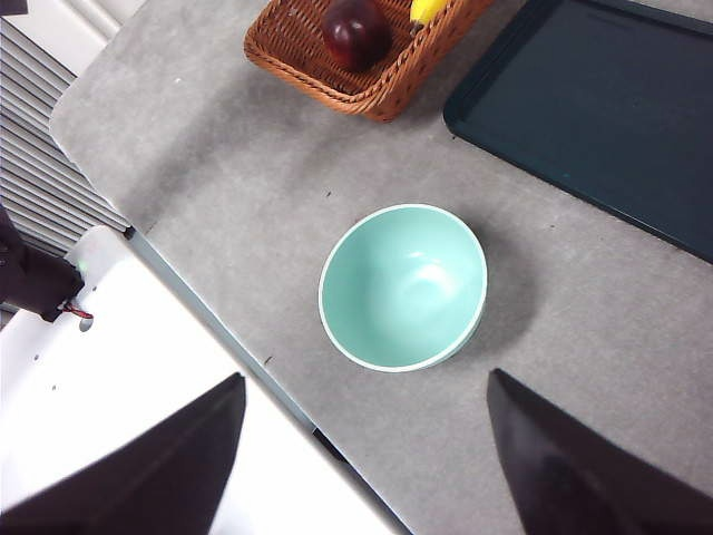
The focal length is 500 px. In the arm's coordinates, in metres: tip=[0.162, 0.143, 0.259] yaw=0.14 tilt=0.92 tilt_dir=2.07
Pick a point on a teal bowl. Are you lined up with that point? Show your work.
Teal bowl: pixel (404, 278)
Where the gripper would land, going straight down: (521, 472)
Error right in the picture ≈ -0.068 m
Error up in the picture ≈ 0.141 m
Picture right, in the arm's axes = (cos(yaw), sin(yaw)) = (cos(0.14), sin(0.14)) = (0.990, 0.140)
Picture up, in the arm's axes = (-sin(yaw), cos(yaw)) = (-0.140, 0.990)
Move = error right × picture right + error up × picture up = -0.068 × (0.990, 0.140) + 0.141 × (-0.140, 0.990) = (-0.087, 0.130) m
Goal = tip + move = (0.162, 0.143) + (-0.087, 0.130) = (0.075, 0.273) m
Length of the move = √((-0.087)² + 0.130²) = 0.156 m
Lined up (within 0.02 m)? 0.156 ≥ 0.02, so no
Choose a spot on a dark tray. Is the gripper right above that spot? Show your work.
Dark tray: pixel (591, 94)
Where the gripper would land, going straight down: (521, 472)
Error right in the picture ≈ 0.090 m
Error up in the picture ≈ 0.271 m
Picture right, in the arm's axes = (cos(yaw), sin(yaw)) = (cos(0.14), sin(0.14)) = (0.990, 0.140)
Picture up, in the arm's axes = (-sin(yaw), cos(yaw)) = (-0.140, 0.990)
Move = error right × picture right + error up × picture up = 0.090 × (0.990, 0.140) + 0.271 × (-0.140, 0.990) = (0.051, 0.281) m
Goal = tip + move = (0.162, 0.143) + (0.051, 0.281) = (0.213, 0.424) m
Length of the move = √(0.051² + 0.281²) = 0.286 m
Lined up (within 0.02 m)? 0.286 ≥ 0.02, so no
